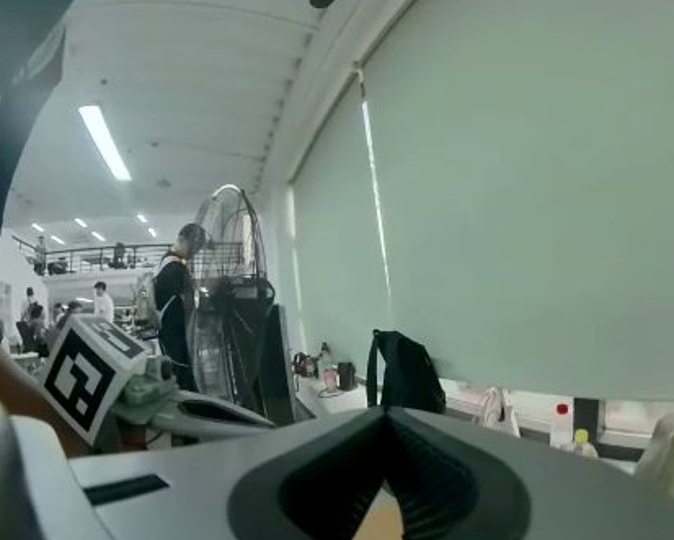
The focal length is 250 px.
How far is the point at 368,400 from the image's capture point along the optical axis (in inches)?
38.80

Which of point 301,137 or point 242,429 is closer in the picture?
point 242,429

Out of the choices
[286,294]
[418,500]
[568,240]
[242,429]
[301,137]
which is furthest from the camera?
[286,294]

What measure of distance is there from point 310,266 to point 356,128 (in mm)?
1300

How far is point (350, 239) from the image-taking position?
5.336ft

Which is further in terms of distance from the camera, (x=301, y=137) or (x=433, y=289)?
(x=301, y=137)

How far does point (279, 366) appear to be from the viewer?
1.66m

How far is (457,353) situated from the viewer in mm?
822

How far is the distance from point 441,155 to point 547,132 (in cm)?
43.1

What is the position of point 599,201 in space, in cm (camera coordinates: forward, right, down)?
(39.7, 64.3, -19.4)

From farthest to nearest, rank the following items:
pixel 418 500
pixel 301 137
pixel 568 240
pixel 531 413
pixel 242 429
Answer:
pixel 301 137 → pixel 531 413 → pixel 568 240 → pixel 242 429 → pixel 418 500

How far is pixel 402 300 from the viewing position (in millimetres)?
1145

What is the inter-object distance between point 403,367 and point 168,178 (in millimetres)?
3602

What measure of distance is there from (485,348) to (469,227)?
17.12 inches

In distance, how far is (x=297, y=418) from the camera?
1.64 meters

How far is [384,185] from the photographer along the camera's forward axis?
126.8cm

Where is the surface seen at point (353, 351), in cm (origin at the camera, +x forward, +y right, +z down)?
(165.7, 10.2, 56.6)

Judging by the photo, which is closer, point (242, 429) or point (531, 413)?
point (242, 429)

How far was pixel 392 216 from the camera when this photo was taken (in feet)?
3.96

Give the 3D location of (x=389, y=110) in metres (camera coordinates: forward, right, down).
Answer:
(1.212, 0.252, -0.880)

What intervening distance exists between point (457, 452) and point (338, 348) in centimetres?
191.8

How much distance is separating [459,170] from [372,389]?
958 mm

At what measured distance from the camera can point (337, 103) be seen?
1.82 meters
